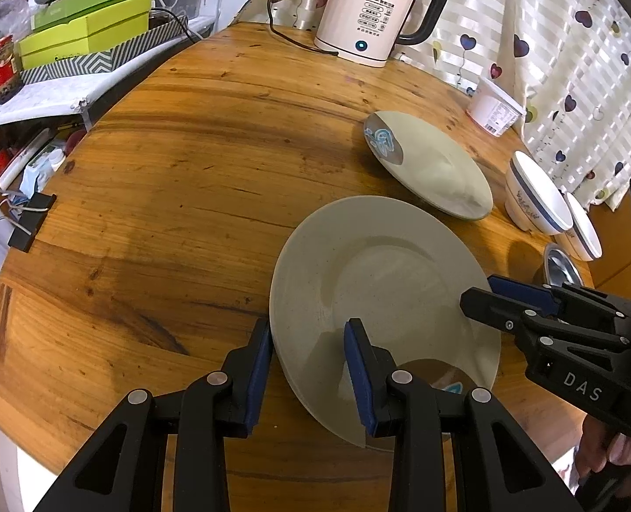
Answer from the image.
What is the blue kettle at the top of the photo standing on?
The kettle is pale pink or white, not blue; it's on the wooden table.

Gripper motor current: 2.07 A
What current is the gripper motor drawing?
The gripper motor is drawing 2.07 A.

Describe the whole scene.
Black gripper jaws reach over a wooden table holding a large plate, a smaller dish, some bowls and a cup. An electric kettle stands near the back, in front of a sheer curtain with hearts on it. Another gripper marked DAS and part of a hand are at the right, and a cluttered side surface with a green box is at the upper left.

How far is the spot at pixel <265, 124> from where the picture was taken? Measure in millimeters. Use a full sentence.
From the lens, the spot at pixel <265, 124> is about 217 mm away.

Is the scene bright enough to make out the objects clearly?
Yes, the scene is well lit and the main objects are easy to make out.

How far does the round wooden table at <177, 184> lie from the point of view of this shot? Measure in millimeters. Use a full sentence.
As far as I can tell, the round wooden table at <177, 184> is 163 mm from the camera.

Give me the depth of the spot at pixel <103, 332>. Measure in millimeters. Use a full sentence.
In camera coordinates, the spot at pixel <103, 332> has a depth of 106 mm.

